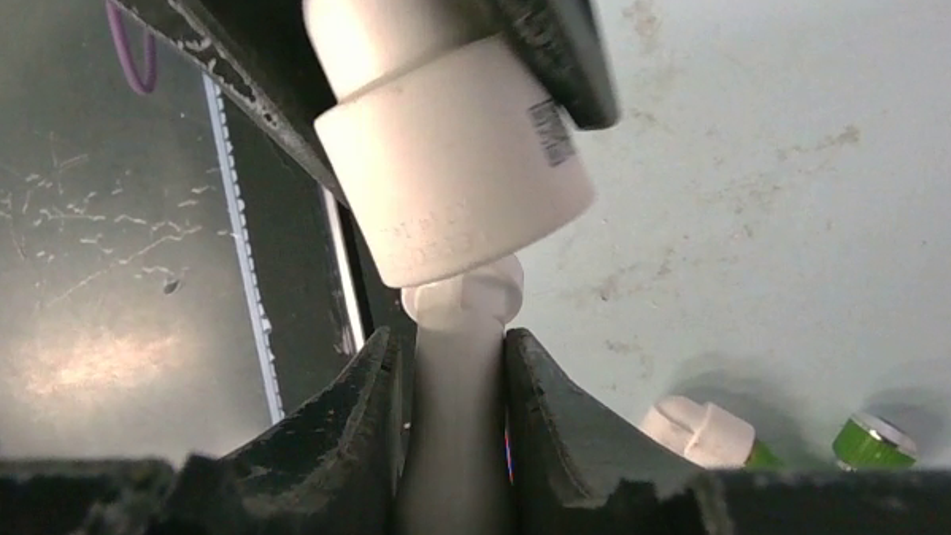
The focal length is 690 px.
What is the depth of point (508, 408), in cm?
12.1
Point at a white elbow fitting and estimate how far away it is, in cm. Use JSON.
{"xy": [443, 130], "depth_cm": 9.5}
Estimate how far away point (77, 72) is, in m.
0.522
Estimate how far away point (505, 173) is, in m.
0.096
